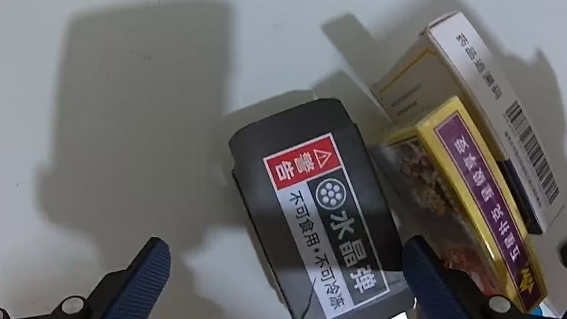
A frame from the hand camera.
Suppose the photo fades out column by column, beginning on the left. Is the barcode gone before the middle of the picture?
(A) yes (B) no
B
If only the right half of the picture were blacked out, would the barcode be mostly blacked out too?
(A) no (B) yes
B
